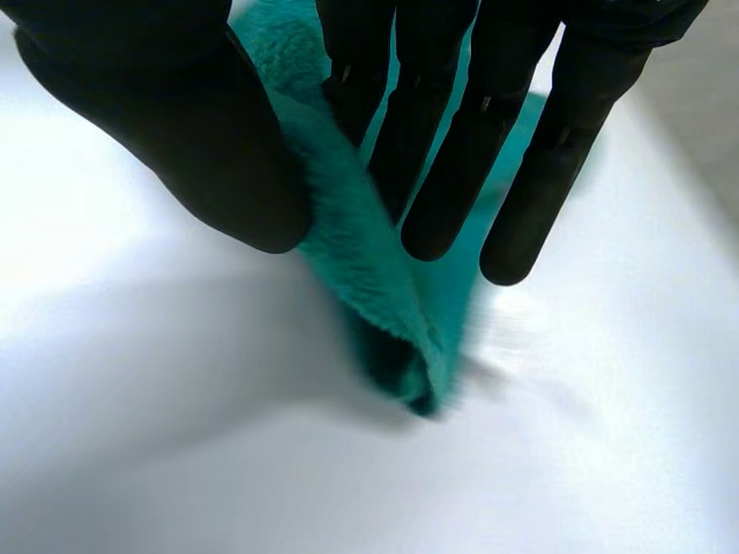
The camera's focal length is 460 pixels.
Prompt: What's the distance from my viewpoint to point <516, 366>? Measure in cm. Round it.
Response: 31 centimetres

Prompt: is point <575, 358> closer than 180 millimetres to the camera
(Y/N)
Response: N

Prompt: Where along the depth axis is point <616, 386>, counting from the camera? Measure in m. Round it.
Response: 0.37 metres

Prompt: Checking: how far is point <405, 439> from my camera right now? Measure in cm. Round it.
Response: 23 centimetres

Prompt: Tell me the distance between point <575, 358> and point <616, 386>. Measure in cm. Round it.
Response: 5 centimetres

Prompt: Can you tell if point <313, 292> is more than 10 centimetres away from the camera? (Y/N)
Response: Y

